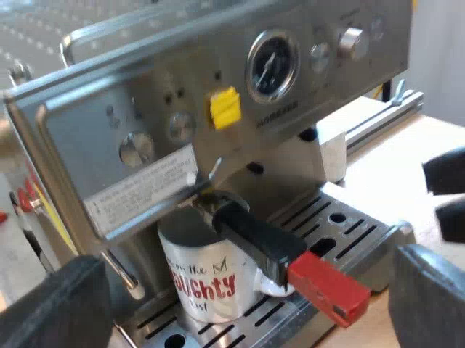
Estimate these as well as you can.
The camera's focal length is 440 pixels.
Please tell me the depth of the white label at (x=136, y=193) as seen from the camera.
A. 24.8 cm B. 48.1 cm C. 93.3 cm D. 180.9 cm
A
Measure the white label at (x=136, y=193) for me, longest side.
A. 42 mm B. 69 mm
B
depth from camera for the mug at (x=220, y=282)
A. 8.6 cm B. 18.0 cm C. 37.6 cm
C
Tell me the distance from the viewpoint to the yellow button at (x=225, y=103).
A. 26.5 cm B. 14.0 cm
A
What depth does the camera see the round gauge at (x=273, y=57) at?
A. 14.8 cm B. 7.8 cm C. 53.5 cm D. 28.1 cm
D
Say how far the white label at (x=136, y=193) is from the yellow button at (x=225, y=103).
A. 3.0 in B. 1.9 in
A
